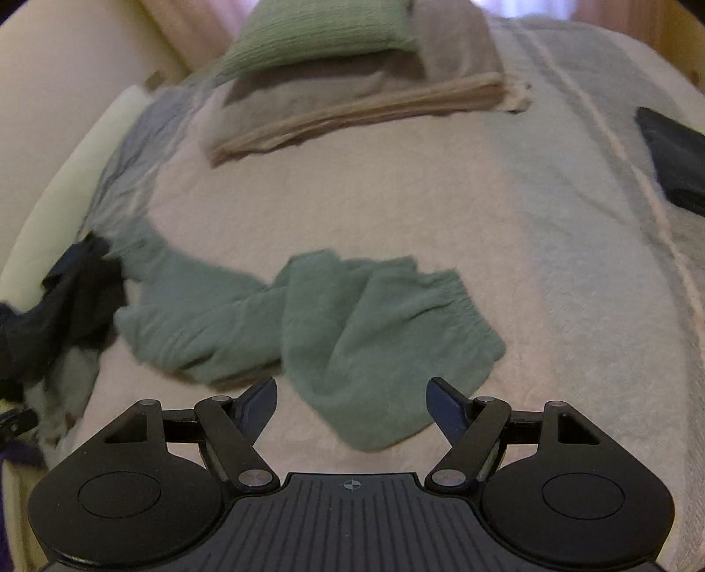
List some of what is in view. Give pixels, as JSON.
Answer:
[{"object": "pants", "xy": [335, 335]}]

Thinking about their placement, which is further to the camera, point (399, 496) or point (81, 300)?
point (81, 300)

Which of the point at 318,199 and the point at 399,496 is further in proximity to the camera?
the point at 318,199

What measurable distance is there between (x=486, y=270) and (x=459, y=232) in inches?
3.24

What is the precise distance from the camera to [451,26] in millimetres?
520

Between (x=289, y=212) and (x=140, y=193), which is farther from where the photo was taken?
(x=140, y=193)

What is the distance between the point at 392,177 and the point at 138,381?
0.639 m

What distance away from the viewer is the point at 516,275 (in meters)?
0.456

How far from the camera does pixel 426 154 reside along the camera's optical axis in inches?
23.54

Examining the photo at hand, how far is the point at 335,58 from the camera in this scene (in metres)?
0.566

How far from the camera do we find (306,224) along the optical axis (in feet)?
1.990

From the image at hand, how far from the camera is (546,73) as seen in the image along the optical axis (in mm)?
632

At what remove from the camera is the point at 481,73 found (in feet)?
1.698

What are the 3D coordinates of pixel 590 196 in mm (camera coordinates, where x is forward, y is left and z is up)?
(464, -438, 192)

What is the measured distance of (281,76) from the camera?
60.8 cm

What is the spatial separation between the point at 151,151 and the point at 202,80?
1.865 ft

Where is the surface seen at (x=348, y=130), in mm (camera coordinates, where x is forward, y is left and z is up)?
(686, 0, 391)

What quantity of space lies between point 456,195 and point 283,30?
0.522 metres
